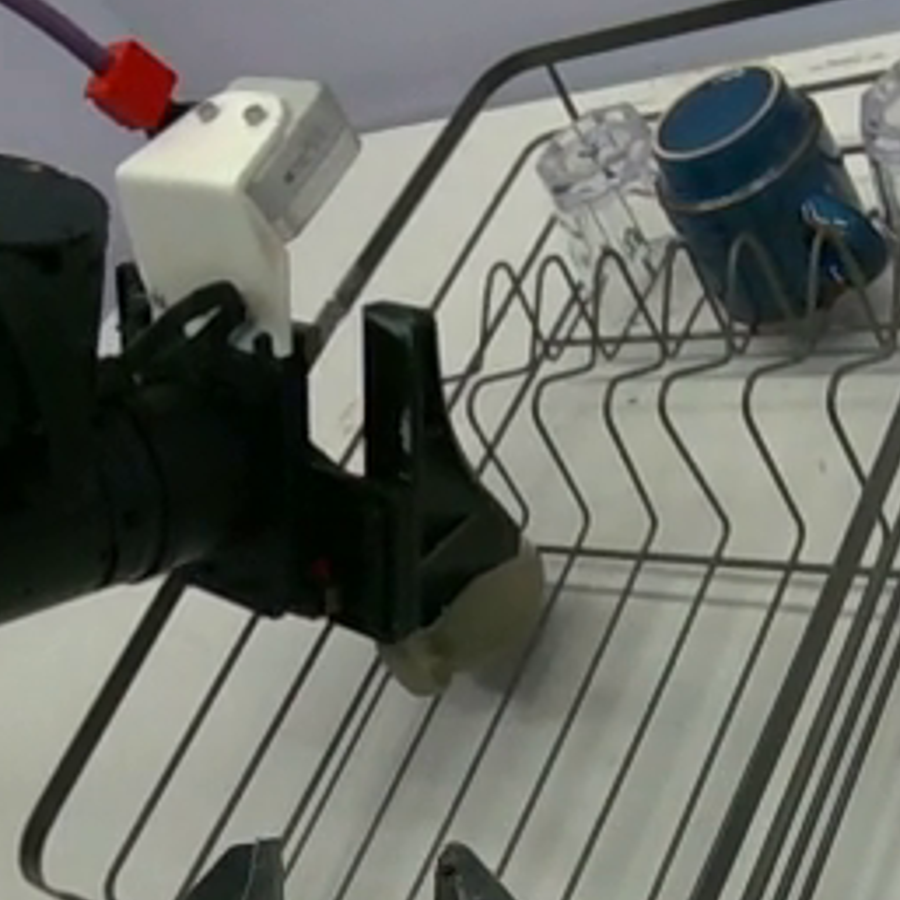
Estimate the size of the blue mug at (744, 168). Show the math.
Physical size ≈ 9.2 cm
Opposite edges: (701, 86), (819, 309)
Apparent size = √((819 - 701)² + (309 - 86)²) = 252 px
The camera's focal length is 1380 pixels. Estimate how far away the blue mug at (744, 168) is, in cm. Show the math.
Depth = focal length · physical size / apparent size = 1380 · 9.2 / 252 = 50.4 cm
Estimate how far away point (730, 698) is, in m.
0.473
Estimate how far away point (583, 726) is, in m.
0.507
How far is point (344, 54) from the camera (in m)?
0.883
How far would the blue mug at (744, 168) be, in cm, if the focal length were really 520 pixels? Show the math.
Depth = focal length · physical size / apparent size = 520 · 9.2 / 252 = 19.0 cm
